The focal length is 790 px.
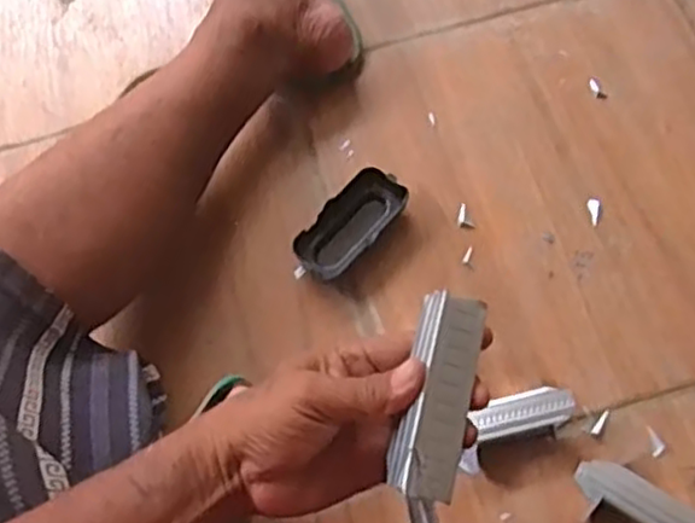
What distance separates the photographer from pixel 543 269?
686mm

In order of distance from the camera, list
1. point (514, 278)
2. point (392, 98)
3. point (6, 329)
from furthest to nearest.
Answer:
1. point (392, 98)
2. point (514, 278)
3. point (6, 329)

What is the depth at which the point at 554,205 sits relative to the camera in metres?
0.706

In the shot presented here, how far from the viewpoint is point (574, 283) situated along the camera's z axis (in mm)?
681

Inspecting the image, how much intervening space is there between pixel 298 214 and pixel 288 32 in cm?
16.5

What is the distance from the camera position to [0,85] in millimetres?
788

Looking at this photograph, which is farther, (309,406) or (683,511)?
(683,511)

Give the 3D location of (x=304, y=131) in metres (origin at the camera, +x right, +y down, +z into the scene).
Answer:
(-0.041, -0.124, 0.745)

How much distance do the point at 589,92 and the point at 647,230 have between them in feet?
0.487

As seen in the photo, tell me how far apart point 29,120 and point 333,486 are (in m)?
0.508

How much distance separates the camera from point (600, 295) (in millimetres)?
674

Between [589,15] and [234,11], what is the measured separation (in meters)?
0.356

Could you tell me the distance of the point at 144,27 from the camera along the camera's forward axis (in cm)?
81.3

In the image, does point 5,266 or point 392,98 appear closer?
point 5,266

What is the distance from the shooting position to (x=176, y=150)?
635 millimetres

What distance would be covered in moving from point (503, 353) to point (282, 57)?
12.69 inches

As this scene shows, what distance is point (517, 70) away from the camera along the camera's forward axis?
765 mm

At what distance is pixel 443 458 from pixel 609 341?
28.9cm

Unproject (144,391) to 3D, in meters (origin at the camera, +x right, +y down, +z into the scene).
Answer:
(-0.140, 0.090, 0.553)

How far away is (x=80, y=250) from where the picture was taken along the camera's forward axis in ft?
1.887

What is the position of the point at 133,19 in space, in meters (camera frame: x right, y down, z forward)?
(-0.224, -0.253, 0.817)

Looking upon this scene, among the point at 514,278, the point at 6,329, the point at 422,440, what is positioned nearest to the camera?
the point at 422,440

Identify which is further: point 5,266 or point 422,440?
point 5,266
